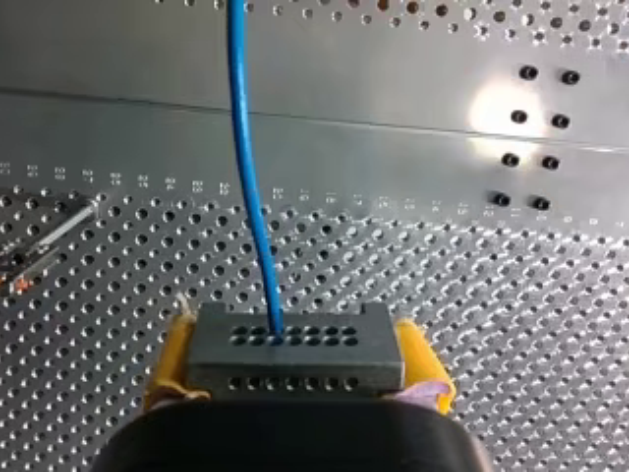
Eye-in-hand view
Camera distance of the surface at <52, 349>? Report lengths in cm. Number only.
46.4

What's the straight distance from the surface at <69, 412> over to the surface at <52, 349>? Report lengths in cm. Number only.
5.8

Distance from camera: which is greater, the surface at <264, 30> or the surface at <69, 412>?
surface at <69, 412>

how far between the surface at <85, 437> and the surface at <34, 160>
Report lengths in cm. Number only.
23.5

